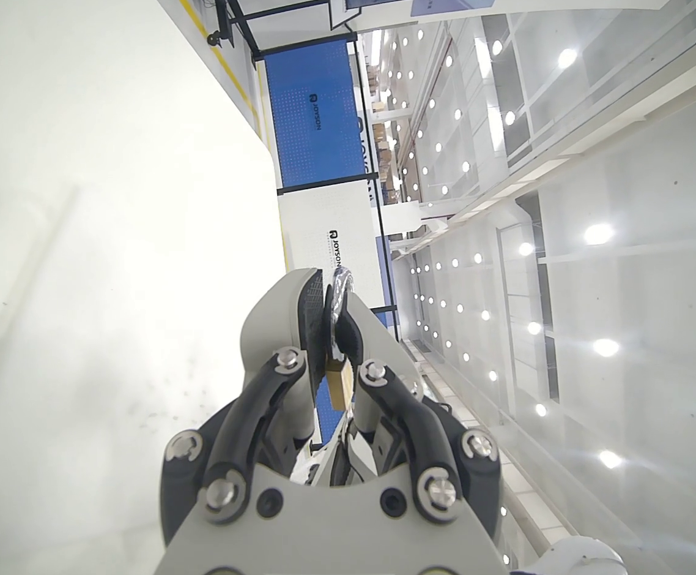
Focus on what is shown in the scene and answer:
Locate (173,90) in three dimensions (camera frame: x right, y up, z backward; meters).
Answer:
(-0.178, 0.201, -0.288)

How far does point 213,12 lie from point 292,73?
3.511ft

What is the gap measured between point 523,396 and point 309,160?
5386 millimetres

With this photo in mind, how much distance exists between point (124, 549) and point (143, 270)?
0.638ft

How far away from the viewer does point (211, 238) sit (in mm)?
344

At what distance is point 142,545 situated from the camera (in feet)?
0.598

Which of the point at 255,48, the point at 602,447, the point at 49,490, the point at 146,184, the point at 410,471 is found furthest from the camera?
the point at 602,447

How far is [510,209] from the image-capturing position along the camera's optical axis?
5.266 m

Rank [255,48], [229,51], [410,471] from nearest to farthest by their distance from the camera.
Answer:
[410,471], [229,51], [255,48]

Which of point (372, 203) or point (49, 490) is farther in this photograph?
point (372, 203)

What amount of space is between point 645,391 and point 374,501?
492.3 cm

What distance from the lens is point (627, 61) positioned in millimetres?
2909

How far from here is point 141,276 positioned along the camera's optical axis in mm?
219

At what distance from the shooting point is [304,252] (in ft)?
10.037

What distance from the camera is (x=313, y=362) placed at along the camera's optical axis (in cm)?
10.9

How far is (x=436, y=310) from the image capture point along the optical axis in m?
7.392

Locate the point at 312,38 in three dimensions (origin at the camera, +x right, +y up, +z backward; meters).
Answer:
(-0.362, 2.510, -2.928)

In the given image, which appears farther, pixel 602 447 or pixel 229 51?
pixel 602 447

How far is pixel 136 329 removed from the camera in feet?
0.680

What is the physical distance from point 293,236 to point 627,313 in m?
4.092

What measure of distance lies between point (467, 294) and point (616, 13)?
4886 millimetres

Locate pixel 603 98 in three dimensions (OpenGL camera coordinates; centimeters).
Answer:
(293.6, 216.4, -323.2)
